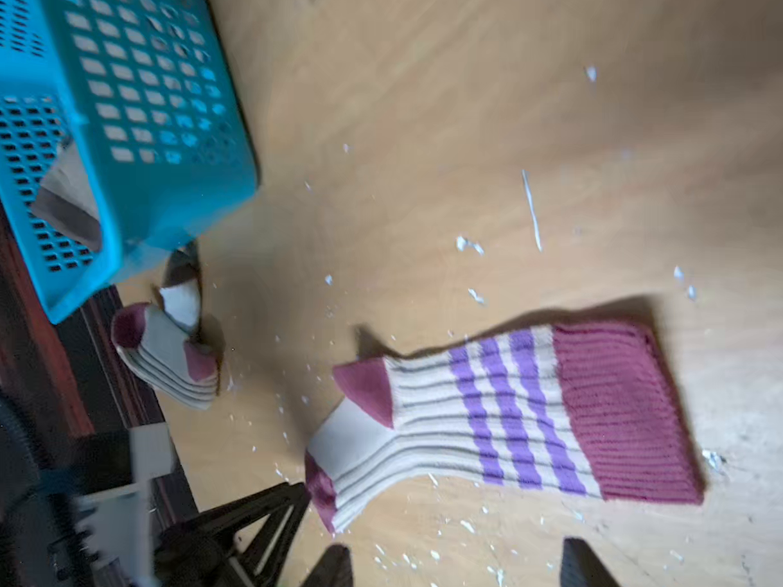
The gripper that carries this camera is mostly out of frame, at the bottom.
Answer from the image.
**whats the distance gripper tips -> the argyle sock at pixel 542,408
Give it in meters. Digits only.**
0.117

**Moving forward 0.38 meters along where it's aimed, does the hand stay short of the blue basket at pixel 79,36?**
No.

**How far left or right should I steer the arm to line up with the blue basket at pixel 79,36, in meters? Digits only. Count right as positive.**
-0.180

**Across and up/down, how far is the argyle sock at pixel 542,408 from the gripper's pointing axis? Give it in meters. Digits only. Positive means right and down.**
(0.045, 0.037)

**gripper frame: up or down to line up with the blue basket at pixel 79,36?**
up

